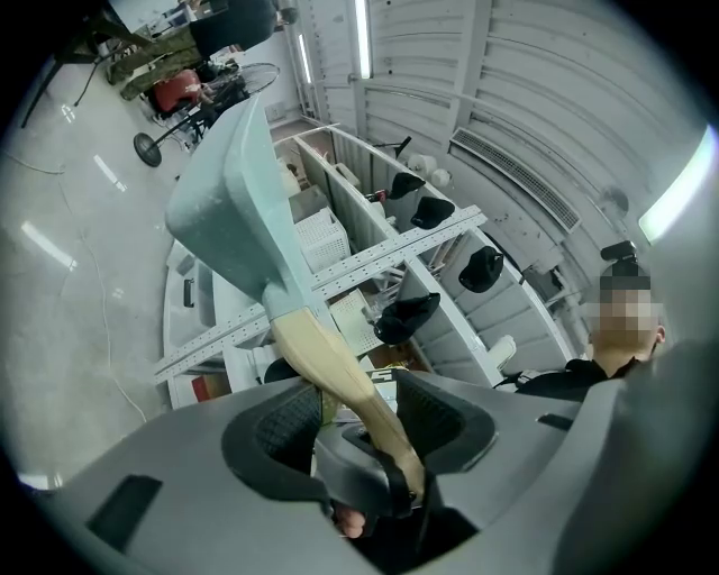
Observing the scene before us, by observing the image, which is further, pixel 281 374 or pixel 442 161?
pixel 442 161

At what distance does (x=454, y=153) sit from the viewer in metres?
1.251

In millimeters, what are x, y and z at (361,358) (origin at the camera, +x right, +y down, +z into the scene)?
(4, 262, 611)

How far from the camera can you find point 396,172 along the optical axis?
108.2cm

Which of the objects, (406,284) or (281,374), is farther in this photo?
(406,284)

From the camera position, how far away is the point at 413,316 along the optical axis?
0.506m

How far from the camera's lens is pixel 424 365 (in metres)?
1.073

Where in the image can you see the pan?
[230, 192]

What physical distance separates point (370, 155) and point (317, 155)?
44.3cm

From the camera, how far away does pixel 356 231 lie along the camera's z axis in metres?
1.122

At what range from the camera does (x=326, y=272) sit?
2.159 ft

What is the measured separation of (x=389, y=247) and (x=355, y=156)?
1.371m

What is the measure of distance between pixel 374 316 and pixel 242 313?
1.653 ft

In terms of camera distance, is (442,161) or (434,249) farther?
(442,161)

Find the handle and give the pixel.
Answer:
(338, 372)

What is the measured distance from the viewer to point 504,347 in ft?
1.854

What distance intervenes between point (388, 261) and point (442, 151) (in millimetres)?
1620

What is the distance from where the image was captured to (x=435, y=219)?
2.365 feet

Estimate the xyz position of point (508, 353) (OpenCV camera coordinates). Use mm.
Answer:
(621, 268, 552)
